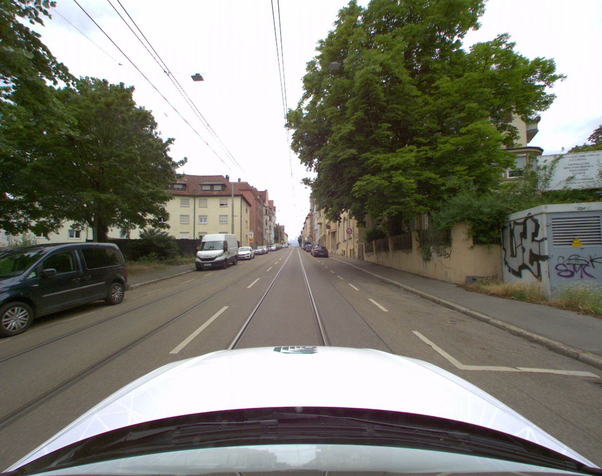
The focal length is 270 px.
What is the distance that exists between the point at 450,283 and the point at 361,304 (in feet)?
15.9

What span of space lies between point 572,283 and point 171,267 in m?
19.6

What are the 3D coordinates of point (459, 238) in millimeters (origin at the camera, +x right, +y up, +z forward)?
(5642, -25, 9720)

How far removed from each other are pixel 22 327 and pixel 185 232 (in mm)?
41116

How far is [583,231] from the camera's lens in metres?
7.00

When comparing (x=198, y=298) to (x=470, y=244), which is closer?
(x=198, y=298)

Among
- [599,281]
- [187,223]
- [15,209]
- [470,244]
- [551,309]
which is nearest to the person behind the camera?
[551,309]

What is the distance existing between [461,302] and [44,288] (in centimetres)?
988

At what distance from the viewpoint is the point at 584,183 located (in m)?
9.25

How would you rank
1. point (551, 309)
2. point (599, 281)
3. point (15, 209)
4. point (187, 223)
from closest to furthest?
point (551, 309) < point (599, 281) < point (15, 209) < point (187, 223)

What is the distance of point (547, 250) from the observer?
713cm

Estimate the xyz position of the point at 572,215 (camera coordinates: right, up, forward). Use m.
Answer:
(6.94, 0.57, 7.09)

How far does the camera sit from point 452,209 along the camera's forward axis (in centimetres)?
960

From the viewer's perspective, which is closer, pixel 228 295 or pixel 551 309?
pixel 551 309

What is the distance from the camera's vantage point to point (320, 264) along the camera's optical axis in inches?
820

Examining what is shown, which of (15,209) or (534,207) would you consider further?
(15,209)

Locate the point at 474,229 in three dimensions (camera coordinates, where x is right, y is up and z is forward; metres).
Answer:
(5.99, 0.29, 9.45)

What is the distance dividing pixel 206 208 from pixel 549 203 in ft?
141

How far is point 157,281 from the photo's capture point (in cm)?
1285

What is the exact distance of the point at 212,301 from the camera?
721 centimetres

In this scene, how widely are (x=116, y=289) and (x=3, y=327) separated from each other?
2.86m

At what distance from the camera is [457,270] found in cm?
975

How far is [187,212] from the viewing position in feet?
143
